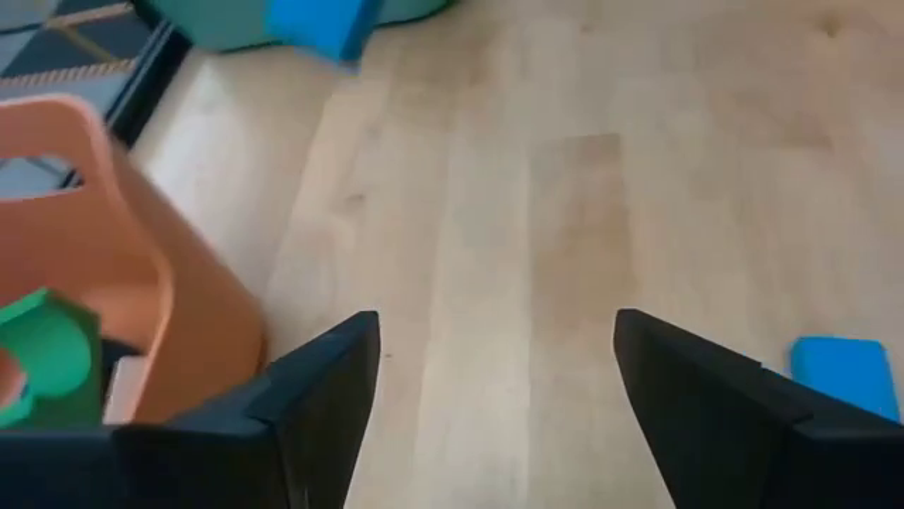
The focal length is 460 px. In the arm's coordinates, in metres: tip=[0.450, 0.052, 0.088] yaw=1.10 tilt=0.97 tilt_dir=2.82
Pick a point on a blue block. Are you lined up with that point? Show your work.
Blue block: at (321, 26)
Where the gripper would land if lowered vertically: (529, 431)
Offset right in the picture: about -0.044 m
Offset up in the picture: about 0.091 m
Picture right, in the arm's axes = (cos(yaw), sin(yaw)) = (cos(1.10), sin(1.10)) = (0.454, 0.891)
Picture up, in the arm's axes = (-sin(yaw), cos(yaw)) = (-0.891, 0.454)
Move = offset right * picture right + offset up * picture up = -0.044 * (0.454, 0.891) + 0.091 * (-0.891, 0.454) = (-0.101, 0.002) m
Target = tip + move = (0.450, 0.052) + (-0.101, 0.002) = (0.349, 0.054) m
Length of the move = sqrt((-0.101)^2 + 0.002^2) = 0.101 m
Lined up (within 0.02 m)? 0.101 >= 0.02, so no
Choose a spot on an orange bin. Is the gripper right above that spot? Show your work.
Orange bin: at (102, 242)
Where the gripper would land if lowered vertically: (529, 431)
Offset right in the picture: about -0.195 m
Offset up in the picture: about 0.086 m
Picture right, in the arm's axes = (cos(yaw), sin(yaw)) = (cos(1.10), sin(1.10)) = (0.454, 0.891)
Picture up, in the arm's axes = (-sin(yaw), cos(yaw)) = (-0.891, 0.454)
Move = offset right * picture right + offset up * picture up = -0.195 * (0.454, 0.891) + 0.086 * (-0.891, 0.454) = (-0.165, -0.135) m
Target = tip + move = (0.450, 0.052) + (-0.165, -0.135) = (0.285, -0.083) m
Length of the move = sqrt((-0.165)^2 + (-0.135)^2) = 0.213 m
Lined up (within 0.02 m)? 0.213 >= 0.02, so no
